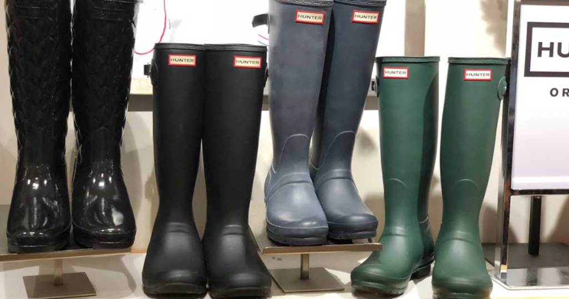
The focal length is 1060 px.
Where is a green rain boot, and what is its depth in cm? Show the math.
Location: (404, 173)
Edge pixels: (394, 294), (413, 56)
Span in pixels = √((413 - 394)² + (294 - 56)²) = 239 px
Physical span ≈ 40.5 cm
Distance from the camera = focal length × physical span / span in pixels = 1060 × 40.5 / 239 = 179.6 cm
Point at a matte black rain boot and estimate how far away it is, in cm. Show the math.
Location: (176, 171)
Edge pixels: (173, 293), (178, 45)
Span in pixels = √((178 - 173)² + (293 - 45)²) = 248 px
Physical span ≈ 39.4 cm
Distance from the camera = focal length × physical span / span in pixels = 1060 × 39.4 / 248 = 168.4 cm
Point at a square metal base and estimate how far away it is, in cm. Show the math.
Location: (58, 291)
Edge pixels: (25, 287), (92, 285)
Span in pixels = √((92 - 25)² + (287 - 285)²) = 67 px
Physical span ≈ 11.0 cm
Distance from the camera = focal length × physical span / span in pixels = 1060 × 11.0 / 67 = 174.0 cm
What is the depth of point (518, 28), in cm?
179.8
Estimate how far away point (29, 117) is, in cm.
166.8
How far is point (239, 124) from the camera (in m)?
1.689
